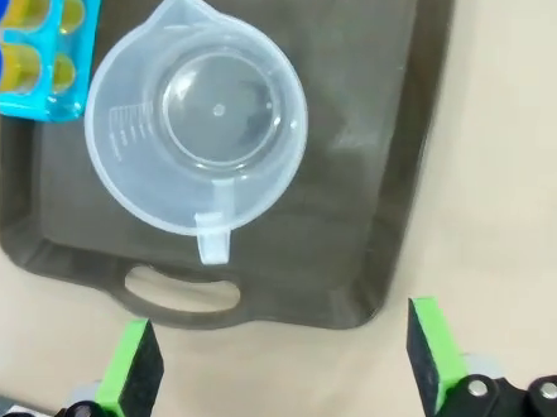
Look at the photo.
* **closer to camera (pixel <419, 209> vs pixel <330, 14>):** Pixel <330, 14>
* **range pixel <102, 82> to pixel <330, 14>:** 16 cm
* **camera-to-pixel <27, 336> distance:** 35 cm
